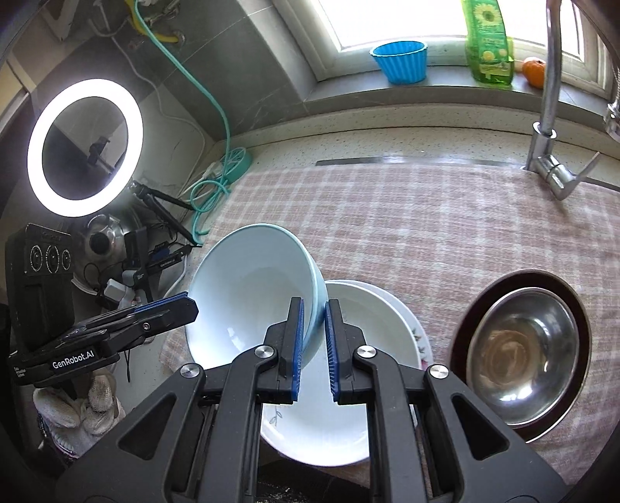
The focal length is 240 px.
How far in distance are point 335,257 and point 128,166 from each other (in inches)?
17.21

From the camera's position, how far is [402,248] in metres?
0.266

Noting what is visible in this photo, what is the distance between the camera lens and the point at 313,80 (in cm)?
47.9

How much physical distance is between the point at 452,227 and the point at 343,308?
0.533ft

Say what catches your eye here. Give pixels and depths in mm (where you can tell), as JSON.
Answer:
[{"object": "white bowl", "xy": [368, 321], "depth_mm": 207}, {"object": "pale blue bowl", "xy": [252, 286], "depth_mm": 172}, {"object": "orange", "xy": [534, 71]}, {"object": "steel bowl", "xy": [522, 348]}, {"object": "floral plate", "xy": [422, 341]}, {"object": "soap bottle", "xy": [488, 46]}]

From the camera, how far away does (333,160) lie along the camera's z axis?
1.449ft

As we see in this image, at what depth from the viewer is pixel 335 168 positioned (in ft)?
1.277

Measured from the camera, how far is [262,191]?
439 mm

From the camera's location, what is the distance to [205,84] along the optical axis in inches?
18.05

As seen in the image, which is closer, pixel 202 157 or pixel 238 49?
pixel 238 49

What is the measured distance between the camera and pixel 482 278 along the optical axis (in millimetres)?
207

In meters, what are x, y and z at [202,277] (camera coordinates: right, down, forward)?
(-0.083, 0.024, 0.170)

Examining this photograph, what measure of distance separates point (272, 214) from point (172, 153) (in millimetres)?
418

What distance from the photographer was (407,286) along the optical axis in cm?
24.3

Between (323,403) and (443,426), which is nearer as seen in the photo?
(443,426)

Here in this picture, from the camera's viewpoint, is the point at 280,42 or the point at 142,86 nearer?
the point at 280,42

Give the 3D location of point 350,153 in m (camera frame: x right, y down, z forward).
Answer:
(0.077, -0.180, 0.438)

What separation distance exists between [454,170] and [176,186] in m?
0.660
